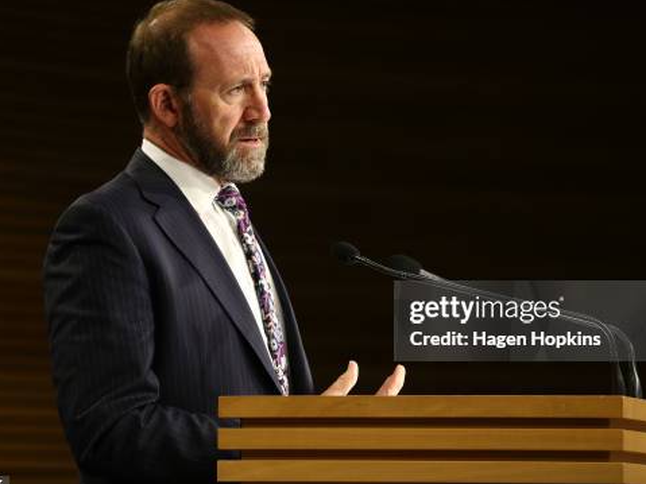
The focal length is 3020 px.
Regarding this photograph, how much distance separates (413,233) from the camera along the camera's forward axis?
11.0m

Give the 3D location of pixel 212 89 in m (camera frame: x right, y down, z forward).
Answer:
(-0.20, -0.28, 5.48)

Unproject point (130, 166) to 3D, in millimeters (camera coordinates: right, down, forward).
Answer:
(-349, -137, 5464)

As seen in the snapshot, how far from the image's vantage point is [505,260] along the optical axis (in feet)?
35.9

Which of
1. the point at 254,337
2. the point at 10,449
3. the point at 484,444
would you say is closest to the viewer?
the point at 484,444

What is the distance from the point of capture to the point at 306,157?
11022 mm

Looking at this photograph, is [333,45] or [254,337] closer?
[254,337]

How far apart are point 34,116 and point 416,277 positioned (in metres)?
5.33

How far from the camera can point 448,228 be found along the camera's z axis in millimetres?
11000

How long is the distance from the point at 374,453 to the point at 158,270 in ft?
3.58

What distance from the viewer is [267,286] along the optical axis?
17.9ft

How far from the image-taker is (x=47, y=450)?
1074 cm

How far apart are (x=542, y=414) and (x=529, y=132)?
7.28m

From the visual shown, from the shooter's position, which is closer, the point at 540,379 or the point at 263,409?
the point at 263,409

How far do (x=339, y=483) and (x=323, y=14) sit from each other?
731 centimetres

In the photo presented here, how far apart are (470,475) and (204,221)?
5.47 ft

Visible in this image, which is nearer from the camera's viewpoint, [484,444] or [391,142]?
[484,444]

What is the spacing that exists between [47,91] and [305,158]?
0.98m

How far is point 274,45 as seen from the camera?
11106 millimetres

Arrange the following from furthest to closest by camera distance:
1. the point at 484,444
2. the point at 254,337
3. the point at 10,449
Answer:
the point at 10,449 → the point at 254,337 → the point at 484,444

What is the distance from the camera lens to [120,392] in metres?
4.63

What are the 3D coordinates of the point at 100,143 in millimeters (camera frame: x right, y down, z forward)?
(-798, -353, 10826)

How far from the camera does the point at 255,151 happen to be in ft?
18.1
